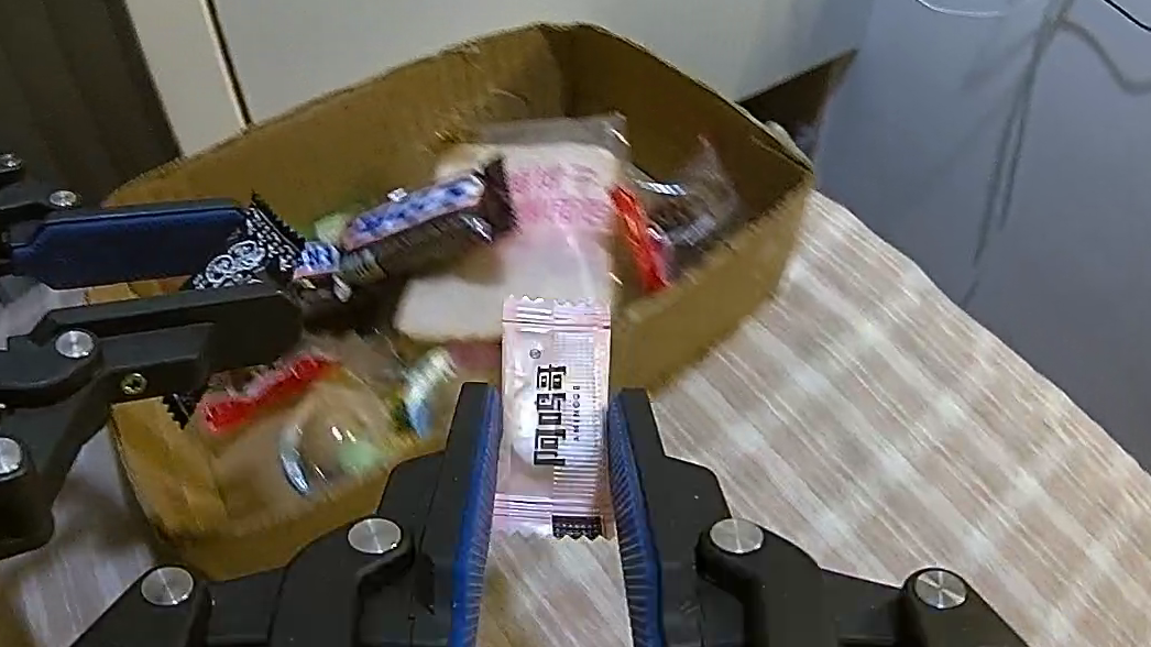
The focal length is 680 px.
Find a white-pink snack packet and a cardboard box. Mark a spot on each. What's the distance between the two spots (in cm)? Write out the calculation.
White-pink snack packet: pixel (555, 341), depth ≈ 13.3 cm
Cardboard box: pixel (372, 138), depth ≈ 31.5 cm
Difference in the image plane ≈ 10.7 cm
Depth difference = 31.5 - 13.3 = 18.2 cm
Distance = √(difference in the image plane² + depth difference²) = √(10.7² + 18.2²) = 21.1 cm
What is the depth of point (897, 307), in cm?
27.6
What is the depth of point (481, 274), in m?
0.25
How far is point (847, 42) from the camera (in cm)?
67.4
